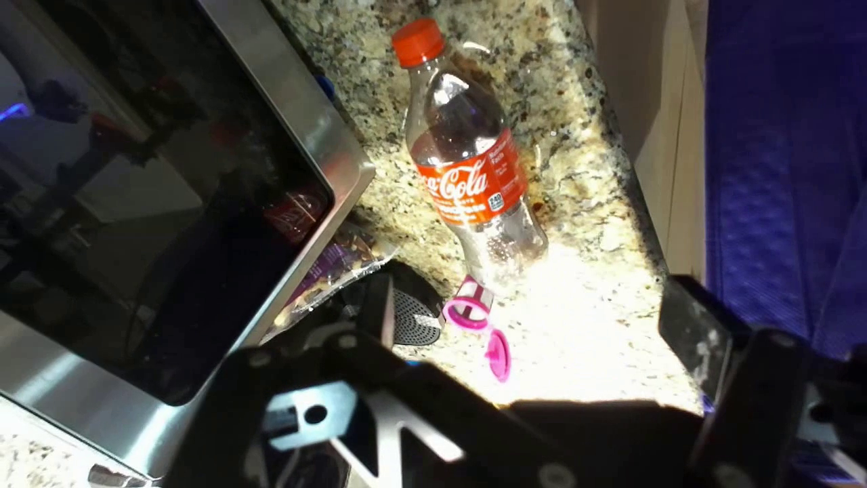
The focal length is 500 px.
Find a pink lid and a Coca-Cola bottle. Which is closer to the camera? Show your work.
Pink lid: at (500, 355), depth ≈ 47.5 cm
Coca-Cola bottle: at (470, 165), depth ≈ 32.2 cm
Comparison: 32.2 < 47.5
Closer to the camera: Coca-Cola bottle
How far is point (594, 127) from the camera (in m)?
0.347
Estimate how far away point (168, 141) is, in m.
0.286
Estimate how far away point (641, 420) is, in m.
0.093
